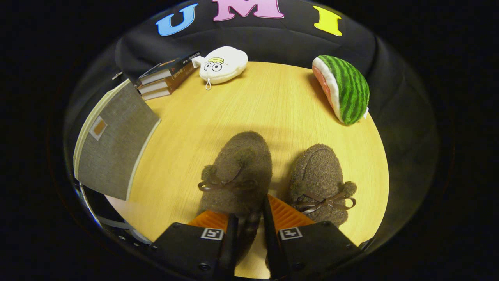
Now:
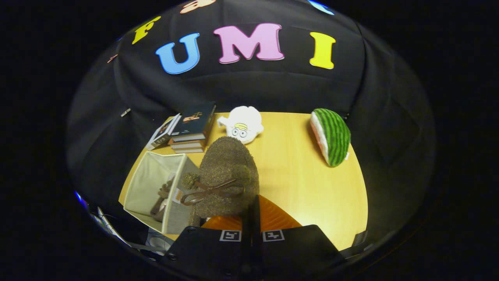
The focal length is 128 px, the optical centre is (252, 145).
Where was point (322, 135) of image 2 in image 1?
[329, 74]
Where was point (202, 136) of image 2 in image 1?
[168, 74]
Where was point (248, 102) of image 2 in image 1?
hidden
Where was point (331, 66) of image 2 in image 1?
[339, 34]
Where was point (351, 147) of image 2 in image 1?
[368, 111]
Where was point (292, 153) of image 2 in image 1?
[284, 98]
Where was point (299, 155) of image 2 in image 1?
[295, 101]
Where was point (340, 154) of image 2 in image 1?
[358, 104]
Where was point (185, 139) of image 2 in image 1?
[152, 80]
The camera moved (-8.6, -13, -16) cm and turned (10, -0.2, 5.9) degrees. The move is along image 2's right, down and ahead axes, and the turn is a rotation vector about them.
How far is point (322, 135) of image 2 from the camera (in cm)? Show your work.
Match in image 1: (329, 74)
Lens distortion: too large to triangulate
Depth ≈ 40.9 cm
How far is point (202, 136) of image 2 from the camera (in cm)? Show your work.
Match in image 1: (168, 74)
Lens distortion: too large to triangulate
Depth ≈ 46.8 cm
